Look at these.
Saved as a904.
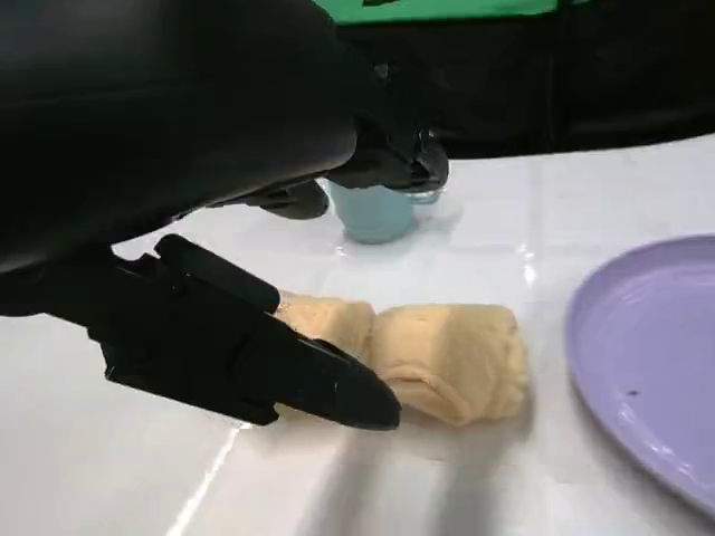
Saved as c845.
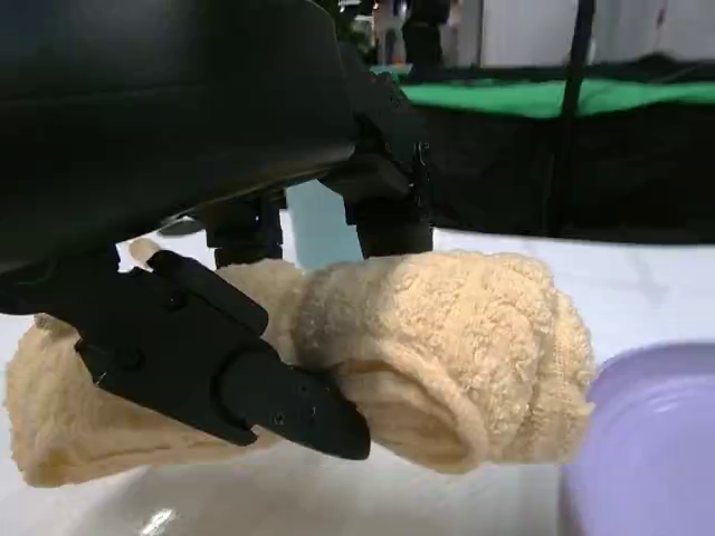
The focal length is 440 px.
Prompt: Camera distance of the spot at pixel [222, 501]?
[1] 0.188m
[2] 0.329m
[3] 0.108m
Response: [1] 0.188m

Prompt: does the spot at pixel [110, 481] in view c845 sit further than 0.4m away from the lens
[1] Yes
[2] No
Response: [2] No

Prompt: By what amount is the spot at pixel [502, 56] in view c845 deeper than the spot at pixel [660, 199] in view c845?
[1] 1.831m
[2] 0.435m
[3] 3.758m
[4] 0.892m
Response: [4] 0.892m

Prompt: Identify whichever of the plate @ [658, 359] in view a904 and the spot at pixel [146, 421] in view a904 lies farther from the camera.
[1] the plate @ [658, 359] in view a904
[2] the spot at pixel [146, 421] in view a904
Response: [2] the spot at pixel [146, 421] in view a904

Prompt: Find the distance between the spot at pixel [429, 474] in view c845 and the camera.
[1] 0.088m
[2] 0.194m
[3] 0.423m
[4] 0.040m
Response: [2] 0.194m

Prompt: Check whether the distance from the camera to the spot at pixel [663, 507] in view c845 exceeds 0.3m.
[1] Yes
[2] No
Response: [2] No

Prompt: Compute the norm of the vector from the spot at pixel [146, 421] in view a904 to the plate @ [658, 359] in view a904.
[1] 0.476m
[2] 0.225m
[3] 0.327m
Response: [3] 0.327m

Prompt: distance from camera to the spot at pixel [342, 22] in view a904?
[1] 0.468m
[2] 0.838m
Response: [2] 0.838m

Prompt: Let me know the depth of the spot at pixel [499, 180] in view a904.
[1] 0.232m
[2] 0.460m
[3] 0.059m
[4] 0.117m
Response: [2] 0.460m

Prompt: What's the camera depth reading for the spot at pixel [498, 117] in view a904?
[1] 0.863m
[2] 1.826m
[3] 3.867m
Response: [1] 0.863m

